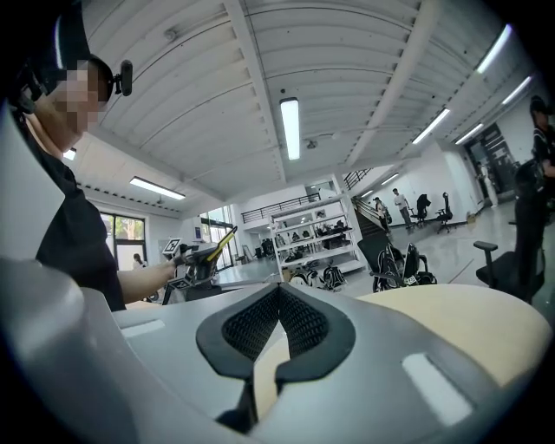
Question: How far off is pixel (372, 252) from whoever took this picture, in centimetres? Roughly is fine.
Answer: 119

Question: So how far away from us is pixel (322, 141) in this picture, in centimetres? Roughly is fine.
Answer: 237

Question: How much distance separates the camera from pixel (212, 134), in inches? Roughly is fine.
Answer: 63

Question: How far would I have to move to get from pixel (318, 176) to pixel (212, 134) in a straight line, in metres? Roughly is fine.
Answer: 2.82

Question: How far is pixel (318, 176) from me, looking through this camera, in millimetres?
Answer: 3493

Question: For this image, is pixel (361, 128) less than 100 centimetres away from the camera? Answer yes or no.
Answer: No

